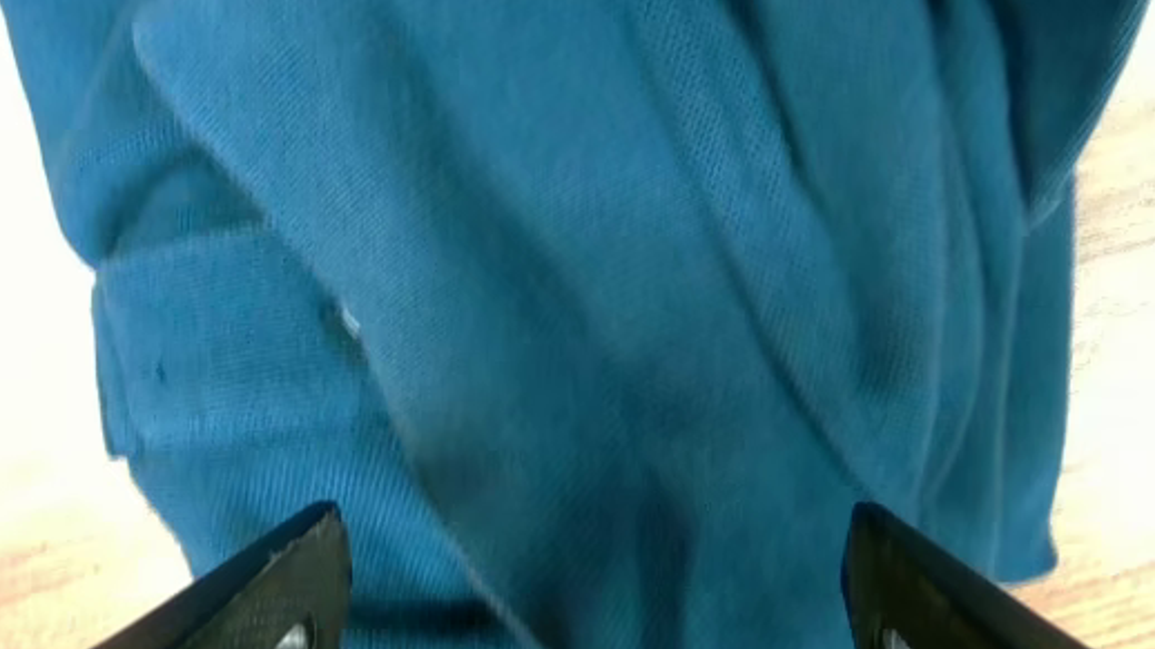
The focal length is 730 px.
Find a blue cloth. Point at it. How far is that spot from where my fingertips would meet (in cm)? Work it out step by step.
Where the fingertips would meet: pixel (596, 538), depth ≈ 9.5 cm
Blue cloth: pixel (560, 170), depth ≈ 13.0 cm
Forward = object depth − fingertip depth = 13.0 − 9.5 = 3.5 cm
Right of the fingertips ≈ -0.7 cm
Down from the fingertips ≈ -5.4 cm
Total distance = √(forward² + right² + down²) = √(3.5² + (-0.7)² + (-5.4)²) = 6.5 cm
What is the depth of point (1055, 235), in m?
0.178
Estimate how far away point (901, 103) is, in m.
0.144
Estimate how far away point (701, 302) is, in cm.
14.0
